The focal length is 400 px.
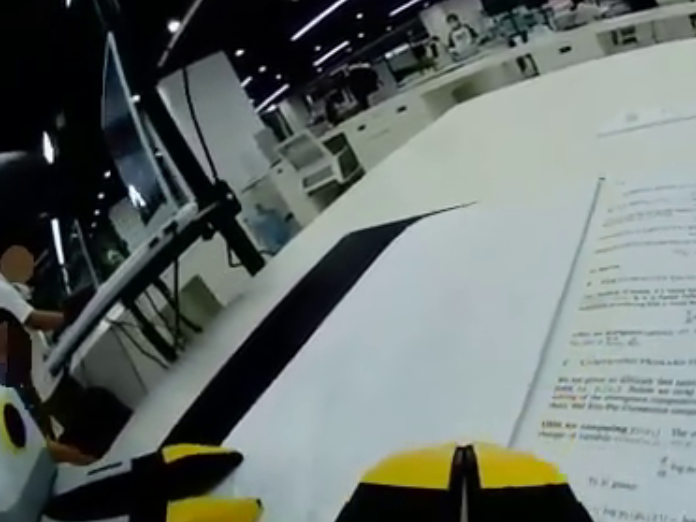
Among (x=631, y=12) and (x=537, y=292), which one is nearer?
(x=537, y=292)

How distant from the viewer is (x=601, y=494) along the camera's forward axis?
7.7cm

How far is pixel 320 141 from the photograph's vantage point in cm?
318.1

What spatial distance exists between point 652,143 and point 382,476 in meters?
0.316

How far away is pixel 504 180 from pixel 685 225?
207 millimetres

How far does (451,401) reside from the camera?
14.7 centimetres

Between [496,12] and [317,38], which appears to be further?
[317,38]

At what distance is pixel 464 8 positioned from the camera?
527.4cm

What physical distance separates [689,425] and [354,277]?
27.9cm

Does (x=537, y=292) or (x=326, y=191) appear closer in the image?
(x=537, y=292)

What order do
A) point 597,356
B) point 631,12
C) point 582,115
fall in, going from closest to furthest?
point 597,356, point 582,115, point 631,12

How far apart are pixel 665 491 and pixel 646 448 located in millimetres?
16

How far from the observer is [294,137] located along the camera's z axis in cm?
319.5

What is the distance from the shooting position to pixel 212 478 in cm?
19.6

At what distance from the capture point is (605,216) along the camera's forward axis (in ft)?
0.600

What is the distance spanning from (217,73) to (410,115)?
326.3cm

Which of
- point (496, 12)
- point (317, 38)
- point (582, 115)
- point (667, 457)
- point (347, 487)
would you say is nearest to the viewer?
point (667, 457)

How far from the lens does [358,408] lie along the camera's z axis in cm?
18.2

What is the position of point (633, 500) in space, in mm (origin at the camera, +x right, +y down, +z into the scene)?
(70, 64, 69)

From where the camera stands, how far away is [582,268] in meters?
0.162

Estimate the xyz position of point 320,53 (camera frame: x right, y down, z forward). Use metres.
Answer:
(-0.586, -3.153, 5.504)

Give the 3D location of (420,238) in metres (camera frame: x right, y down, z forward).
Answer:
(0.058, -0.018, 0.318)

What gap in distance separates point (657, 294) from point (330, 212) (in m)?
0.530
